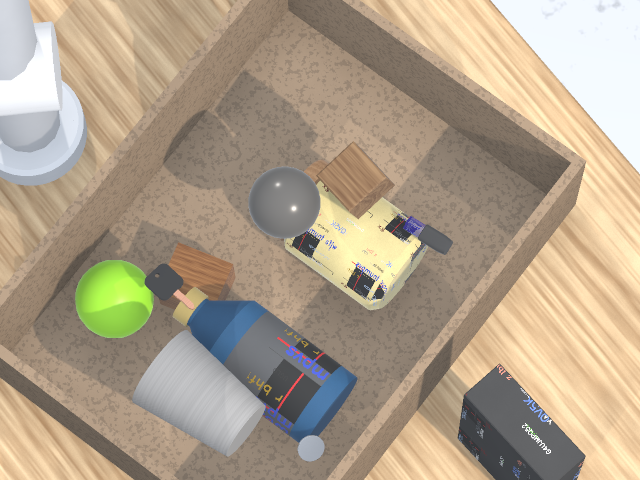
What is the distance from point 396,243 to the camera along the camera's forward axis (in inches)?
87.04

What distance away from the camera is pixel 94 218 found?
2.24 meters

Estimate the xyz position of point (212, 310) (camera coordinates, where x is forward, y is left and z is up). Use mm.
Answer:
(2202, 85, -56)

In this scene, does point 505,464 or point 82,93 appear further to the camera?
point 82,93

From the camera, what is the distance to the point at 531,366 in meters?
2.27

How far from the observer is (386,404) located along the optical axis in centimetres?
213.7

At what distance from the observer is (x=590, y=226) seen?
2.30m

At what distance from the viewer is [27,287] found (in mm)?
2195

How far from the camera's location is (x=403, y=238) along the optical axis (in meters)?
2.21

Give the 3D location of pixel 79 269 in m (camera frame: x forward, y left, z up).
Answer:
(2.292, 0.197, -0.024)

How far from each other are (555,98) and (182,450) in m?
0.43

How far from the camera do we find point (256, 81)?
2.33m

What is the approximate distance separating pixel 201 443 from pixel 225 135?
0.26 m

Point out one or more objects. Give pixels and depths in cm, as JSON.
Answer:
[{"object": "key", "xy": [167, 284], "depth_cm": 220.9}, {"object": "plug", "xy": [428, 235], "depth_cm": 220.5}]

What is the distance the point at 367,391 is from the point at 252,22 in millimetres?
314

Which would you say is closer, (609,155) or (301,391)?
(301,391)

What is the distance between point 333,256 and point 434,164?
14.5cm
